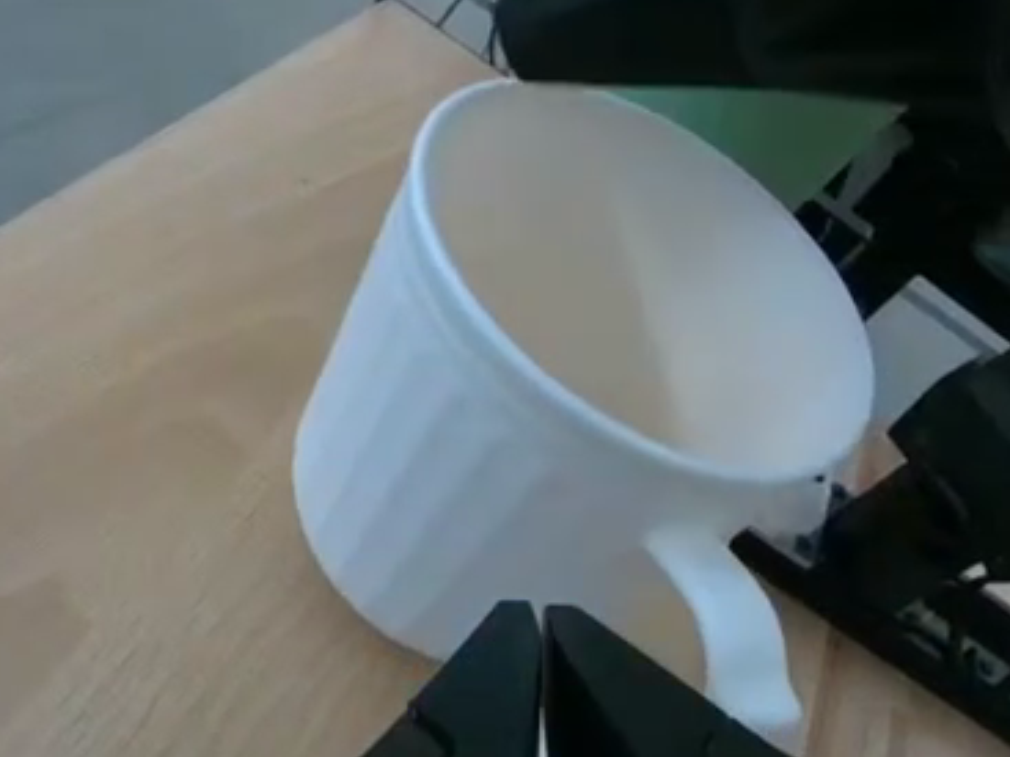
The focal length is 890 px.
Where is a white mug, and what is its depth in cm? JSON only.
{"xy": [626, 395], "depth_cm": 17.0}
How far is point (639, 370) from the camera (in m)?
0.169
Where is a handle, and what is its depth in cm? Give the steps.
Position in the image: (722, 595)
Opposite edges: (690, 530), (773, 731)
Apparent size = √((773 − 690)² + (731 − 530)²) = 217 px
Real size ≈ 3.0 cm
Distance = focal length × real size / apparent size = 890 × 3.0 / 217 = 12.3 cm
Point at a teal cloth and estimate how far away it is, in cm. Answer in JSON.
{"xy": [791, 136], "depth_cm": 21.0}
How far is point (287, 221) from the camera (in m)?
0.247
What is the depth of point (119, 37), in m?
1.852
